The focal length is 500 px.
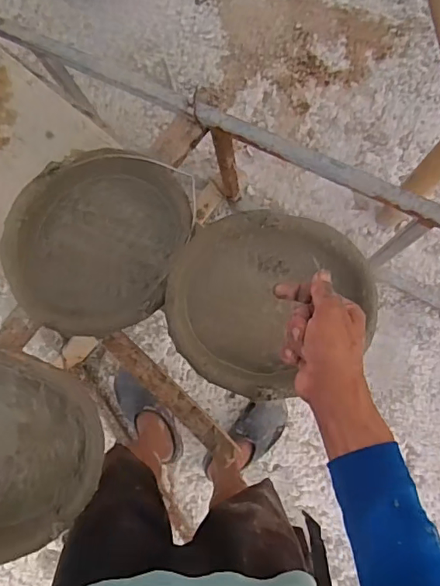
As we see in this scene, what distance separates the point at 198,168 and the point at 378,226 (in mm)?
516

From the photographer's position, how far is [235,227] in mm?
674

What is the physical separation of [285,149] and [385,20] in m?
0.82

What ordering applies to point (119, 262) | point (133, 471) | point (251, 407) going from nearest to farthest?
point (119, 262) < point (133, 471) < point (251, 407)

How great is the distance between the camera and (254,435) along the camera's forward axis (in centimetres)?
122.4

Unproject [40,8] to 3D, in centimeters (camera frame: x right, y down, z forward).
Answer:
(-51.0, -81.0, 143.2)

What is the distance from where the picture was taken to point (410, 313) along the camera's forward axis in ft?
4.32

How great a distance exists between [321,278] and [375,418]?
0.491ft

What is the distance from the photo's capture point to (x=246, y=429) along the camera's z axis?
1.23m

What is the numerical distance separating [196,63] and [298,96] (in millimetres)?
300

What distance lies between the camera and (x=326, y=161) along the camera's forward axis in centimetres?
84.3

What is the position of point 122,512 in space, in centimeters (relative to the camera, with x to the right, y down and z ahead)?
(-12.5, 28.0, 63.7)

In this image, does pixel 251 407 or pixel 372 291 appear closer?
pixel 372 291

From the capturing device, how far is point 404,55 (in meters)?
1.39

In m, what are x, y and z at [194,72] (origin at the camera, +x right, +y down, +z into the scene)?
(-0.072, -0.618, 1.413)

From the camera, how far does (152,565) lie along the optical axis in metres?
0.57

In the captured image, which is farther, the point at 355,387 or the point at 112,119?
the point at 112,119

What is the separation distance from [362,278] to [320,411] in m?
0.25

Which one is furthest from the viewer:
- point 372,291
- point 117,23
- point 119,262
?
point 117,23

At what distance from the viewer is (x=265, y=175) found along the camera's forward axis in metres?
1.38

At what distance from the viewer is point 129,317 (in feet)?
2.19

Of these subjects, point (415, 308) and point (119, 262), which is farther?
point (415, 308)

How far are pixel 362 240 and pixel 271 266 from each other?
2.421ft
